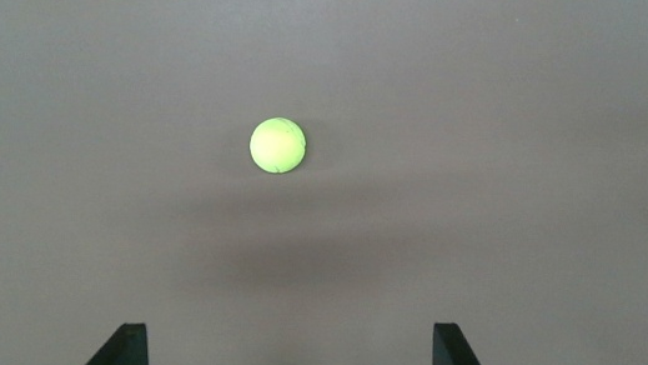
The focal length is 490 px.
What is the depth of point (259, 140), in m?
0.571
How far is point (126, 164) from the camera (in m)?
0.612
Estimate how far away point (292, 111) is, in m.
0.606
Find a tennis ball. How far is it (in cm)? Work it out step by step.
Location: (277, 143)
Edges: (250, 145), (305, 145)
Apparent size = 305 - 250 = 55 px
Physical size ≈ 6.5 cm
Depth = focal length * physical size / apparent size = 490 * 6.5 / 55 = 57.9 cm
